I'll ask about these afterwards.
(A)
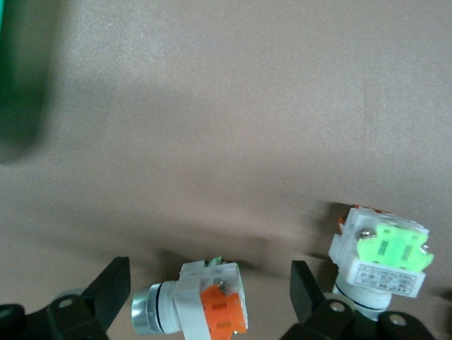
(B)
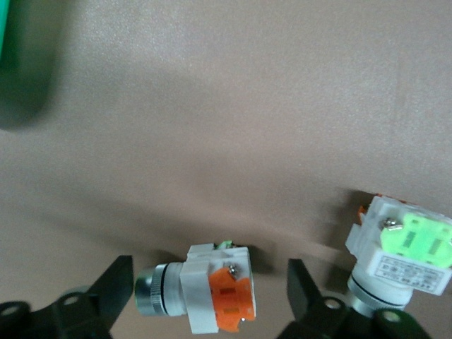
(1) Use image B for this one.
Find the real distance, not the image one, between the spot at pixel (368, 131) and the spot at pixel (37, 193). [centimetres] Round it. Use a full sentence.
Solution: Between the spot at pixel (368, 131) and the spot at pixel (37, 193), the distance is 19cm.
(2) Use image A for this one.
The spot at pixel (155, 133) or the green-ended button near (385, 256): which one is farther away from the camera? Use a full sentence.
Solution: Seen from the camera, of the spot at pixel (155, 133) and the green-ended button near (385, 256) the further one is the spot at pixel (155, 133).
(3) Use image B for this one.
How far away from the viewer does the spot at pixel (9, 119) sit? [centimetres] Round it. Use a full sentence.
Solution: The distance between the lens and the spot at pixel (9, 119) is 15cm.
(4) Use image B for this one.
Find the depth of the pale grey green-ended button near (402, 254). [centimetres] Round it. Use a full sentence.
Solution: The distance between the lens and the pale grey green-ended button near (402, 254) is 12cm.
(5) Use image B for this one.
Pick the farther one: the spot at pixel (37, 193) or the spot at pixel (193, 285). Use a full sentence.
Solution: Between the spot at pixel (37, 193) and the spot at pixel (193, 285), the object deeper in the scene is the spot at pixel (37, 193).
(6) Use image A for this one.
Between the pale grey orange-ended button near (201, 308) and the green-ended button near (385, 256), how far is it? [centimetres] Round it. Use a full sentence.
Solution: Between the green-ended button near (385, 256) and the pale grey orange-ended button near (201, 308), the distance is 10cm.
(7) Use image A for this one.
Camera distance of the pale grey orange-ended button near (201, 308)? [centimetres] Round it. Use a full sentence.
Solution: The image puts the pale grey orange-ended button near (201, 308) at a depth of 14cm.
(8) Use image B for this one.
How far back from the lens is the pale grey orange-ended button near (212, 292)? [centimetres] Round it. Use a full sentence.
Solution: Relative to the camera, the pale grey orange-ended button near (212, 292) sits at a depth of 14cm.
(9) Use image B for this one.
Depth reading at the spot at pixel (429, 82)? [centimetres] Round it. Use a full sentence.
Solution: The camera sees the spot at pixel (429, 82) at a depth of 13cm.
